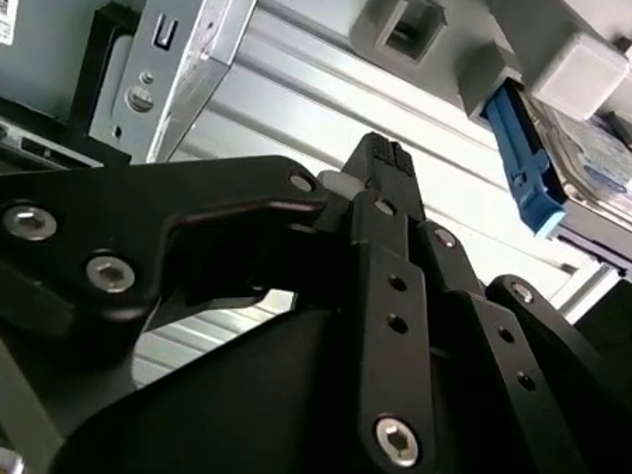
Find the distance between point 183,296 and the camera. 10.0 centimeters
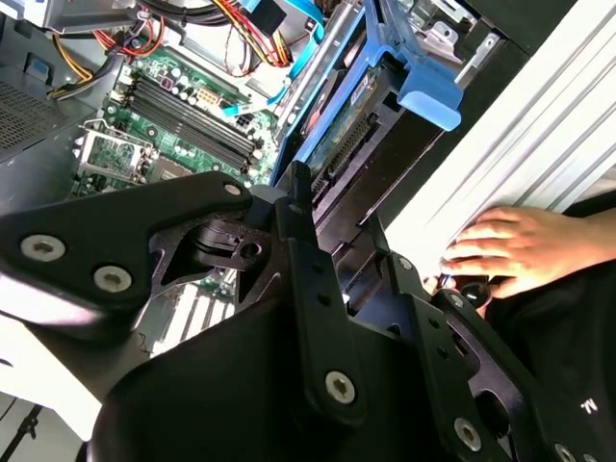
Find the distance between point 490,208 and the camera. 46.5 centimeters
